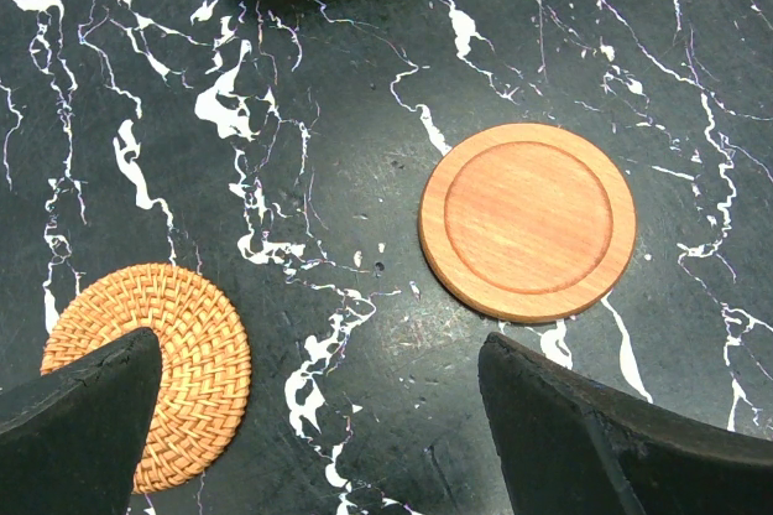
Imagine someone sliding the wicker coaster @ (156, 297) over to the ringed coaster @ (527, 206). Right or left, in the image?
right

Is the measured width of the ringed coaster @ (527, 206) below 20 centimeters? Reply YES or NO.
YES

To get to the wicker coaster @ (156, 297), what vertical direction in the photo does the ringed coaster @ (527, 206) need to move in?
down

